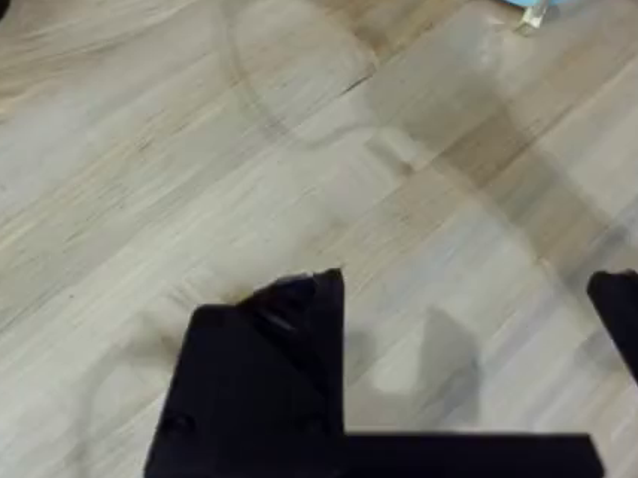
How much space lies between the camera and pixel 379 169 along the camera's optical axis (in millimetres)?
443

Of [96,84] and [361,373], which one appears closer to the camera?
[361,373]

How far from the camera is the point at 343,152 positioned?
0.443 m

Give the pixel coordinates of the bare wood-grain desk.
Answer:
(96, 194)

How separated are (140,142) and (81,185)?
5.4cm

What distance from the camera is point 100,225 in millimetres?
404

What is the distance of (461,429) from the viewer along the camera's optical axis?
1.308 feet

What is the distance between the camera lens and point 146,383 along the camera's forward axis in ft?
1.247

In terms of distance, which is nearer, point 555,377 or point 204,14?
point 555,377

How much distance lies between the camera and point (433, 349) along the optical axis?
411mm

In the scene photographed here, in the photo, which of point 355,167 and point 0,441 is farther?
point 355,167

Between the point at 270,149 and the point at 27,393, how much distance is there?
0.795 ft

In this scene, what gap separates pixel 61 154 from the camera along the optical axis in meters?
0.413

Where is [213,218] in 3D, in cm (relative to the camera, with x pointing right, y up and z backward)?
(-7.9, 1.6, -41.5)

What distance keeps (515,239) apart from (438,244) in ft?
0.218

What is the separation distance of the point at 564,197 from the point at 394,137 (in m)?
0.156

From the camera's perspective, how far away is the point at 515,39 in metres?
0.493

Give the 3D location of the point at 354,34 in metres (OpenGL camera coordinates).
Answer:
(0.031, 0.177, -0.472)
